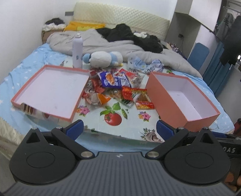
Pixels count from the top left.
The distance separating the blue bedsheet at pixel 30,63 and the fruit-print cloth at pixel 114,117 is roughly 0.745 meters.
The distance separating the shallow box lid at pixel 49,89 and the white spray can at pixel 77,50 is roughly 0.250 meters.
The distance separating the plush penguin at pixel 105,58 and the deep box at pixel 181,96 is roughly 0.540 meters.
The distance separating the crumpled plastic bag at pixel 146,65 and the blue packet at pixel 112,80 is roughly 0.402 meters.
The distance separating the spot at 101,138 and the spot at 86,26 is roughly 1.794 meters.
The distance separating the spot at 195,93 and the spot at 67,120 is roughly 0.704 meters.
